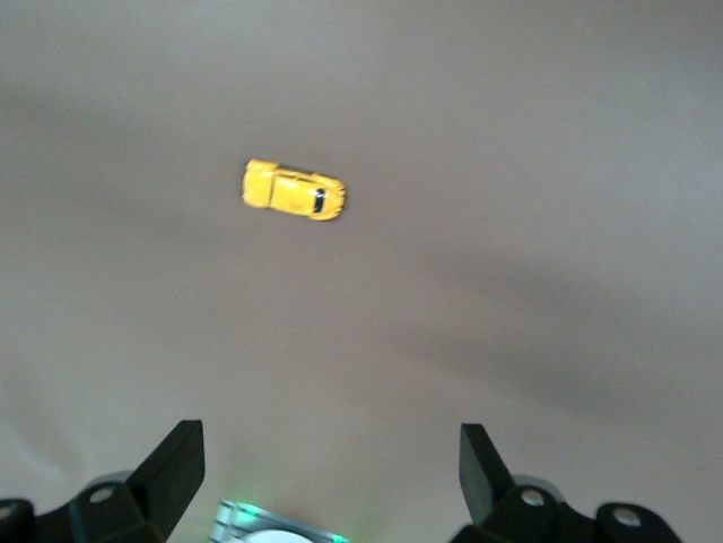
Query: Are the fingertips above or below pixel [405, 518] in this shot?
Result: Above
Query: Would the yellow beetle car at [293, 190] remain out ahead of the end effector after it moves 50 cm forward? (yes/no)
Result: No
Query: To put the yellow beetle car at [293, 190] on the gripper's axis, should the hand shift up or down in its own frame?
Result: Up
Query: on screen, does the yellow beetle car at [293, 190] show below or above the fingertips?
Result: Above
